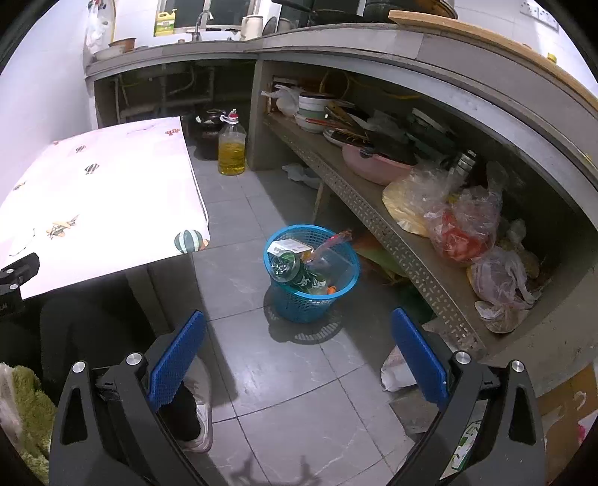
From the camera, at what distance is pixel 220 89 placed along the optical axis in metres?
1.239

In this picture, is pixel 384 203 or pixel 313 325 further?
pixel 313 325

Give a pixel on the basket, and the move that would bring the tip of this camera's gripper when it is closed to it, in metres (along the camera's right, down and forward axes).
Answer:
[310,299], offset (0.029, 0.080, 0.373)

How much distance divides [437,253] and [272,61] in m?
1.088

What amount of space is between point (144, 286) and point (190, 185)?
56.9 centimetres

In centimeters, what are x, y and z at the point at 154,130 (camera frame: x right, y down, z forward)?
(-36.2, -29.5, 44.7)

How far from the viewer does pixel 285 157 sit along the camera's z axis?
1.310 m

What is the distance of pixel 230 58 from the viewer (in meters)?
1.003

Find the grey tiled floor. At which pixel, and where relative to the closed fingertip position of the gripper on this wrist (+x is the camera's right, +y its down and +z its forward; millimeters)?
(299, 393), offset (6, 350, 392)

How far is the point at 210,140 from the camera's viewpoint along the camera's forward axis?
121.3 centimetres

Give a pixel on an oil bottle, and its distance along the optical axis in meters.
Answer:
(231,149), 1.142 meters

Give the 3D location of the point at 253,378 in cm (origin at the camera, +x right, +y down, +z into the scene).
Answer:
(-11.5, 34.8, 53.3)

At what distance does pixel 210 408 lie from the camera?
44.0 cm

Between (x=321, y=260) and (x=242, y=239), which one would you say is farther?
(x=242, y=239)

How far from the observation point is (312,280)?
1.718ft

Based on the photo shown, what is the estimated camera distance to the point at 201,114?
45.71 inches

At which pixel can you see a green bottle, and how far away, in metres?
(295,270), 0.463 metres

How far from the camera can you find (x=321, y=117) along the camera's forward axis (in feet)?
2.687

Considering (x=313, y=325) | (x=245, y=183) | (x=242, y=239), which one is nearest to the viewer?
(x=313, y=325)

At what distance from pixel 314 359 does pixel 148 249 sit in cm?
54.7

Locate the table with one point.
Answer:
(101, 194)

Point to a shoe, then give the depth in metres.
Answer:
(200,411), 0.387 metres

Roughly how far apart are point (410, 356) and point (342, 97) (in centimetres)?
136.3
